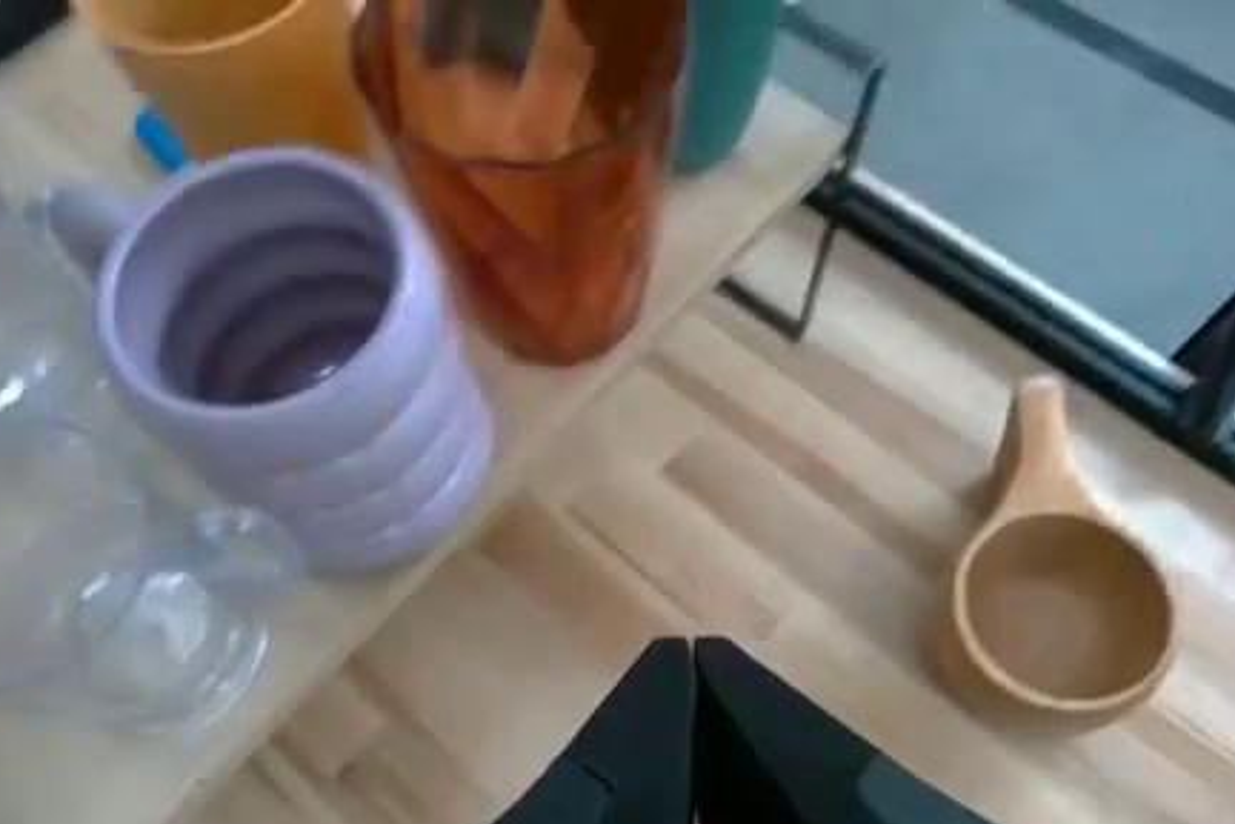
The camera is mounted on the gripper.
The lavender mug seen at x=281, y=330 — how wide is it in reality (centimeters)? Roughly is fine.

8 cm.

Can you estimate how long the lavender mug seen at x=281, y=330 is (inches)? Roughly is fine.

5 in.

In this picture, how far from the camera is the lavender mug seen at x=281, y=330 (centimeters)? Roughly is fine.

28 cm.

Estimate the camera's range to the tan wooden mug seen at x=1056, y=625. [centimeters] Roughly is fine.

43 cm.

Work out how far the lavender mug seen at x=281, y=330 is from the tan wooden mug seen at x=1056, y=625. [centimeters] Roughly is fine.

35 cm.

